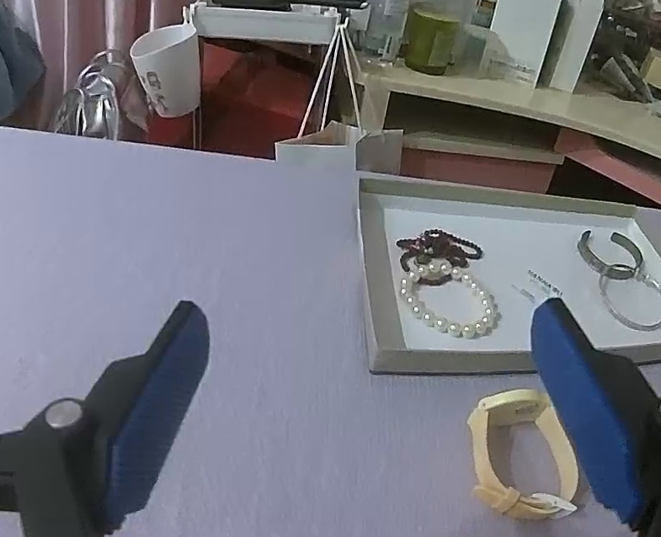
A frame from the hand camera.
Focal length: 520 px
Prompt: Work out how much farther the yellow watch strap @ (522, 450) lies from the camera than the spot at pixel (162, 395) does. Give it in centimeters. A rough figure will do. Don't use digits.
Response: nineteen centimetres

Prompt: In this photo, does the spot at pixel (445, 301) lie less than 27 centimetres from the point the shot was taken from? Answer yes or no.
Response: no

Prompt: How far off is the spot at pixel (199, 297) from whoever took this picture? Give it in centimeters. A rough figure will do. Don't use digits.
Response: thirty-five centimetres

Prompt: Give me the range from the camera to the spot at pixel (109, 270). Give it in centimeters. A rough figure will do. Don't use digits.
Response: thirty-five centimetres

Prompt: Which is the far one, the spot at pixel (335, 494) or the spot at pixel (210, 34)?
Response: the spot at pixel (210, 34)

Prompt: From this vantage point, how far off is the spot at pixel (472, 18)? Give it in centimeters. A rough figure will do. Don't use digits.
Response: seventy-eight centimetres

